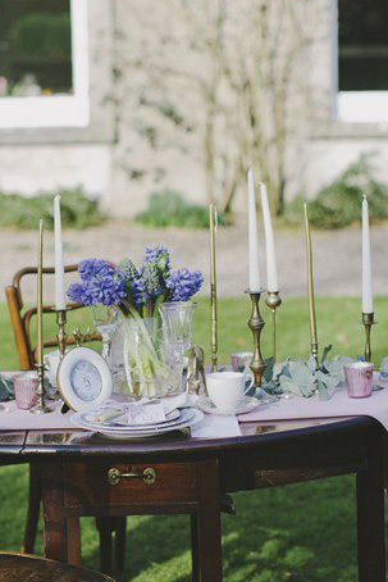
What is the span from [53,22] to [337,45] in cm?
221

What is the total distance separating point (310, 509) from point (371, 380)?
72.1 inches

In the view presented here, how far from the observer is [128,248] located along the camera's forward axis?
9061 mm

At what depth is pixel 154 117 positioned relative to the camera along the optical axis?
32.9 ft

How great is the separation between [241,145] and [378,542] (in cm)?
689

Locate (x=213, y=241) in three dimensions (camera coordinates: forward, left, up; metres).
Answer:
(3.40, -0.05, 0.13)

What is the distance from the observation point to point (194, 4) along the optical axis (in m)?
10.0

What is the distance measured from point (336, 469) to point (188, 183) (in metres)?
7.03

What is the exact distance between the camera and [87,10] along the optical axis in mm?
10008

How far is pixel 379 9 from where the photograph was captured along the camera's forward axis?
10575mm

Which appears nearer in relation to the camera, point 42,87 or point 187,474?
point 187,474

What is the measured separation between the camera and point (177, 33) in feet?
33.0

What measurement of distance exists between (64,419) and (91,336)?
0.44 meters

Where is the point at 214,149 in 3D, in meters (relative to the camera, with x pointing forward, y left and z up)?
(10.09, -0.15, 1.07)

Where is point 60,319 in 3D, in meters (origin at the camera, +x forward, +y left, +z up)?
(3.31, 0.33, -0.07)

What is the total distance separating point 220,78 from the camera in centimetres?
1009

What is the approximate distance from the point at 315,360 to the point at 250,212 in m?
0.45

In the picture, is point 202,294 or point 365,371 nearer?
point 365,371

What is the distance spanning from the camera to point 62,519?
301cm

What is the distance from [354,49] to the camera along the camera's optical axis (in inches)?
417

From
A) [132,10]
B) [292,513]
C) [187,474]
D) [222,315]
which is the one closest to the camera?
[187,474]

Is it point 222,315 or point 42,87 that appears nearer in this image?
point 222,315

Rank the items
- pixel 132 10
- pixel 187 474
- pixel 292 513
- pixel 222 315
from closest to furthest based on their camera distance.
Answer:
pixel 187 474, pixel 292 513, pixel 222 315, pixel 132 10
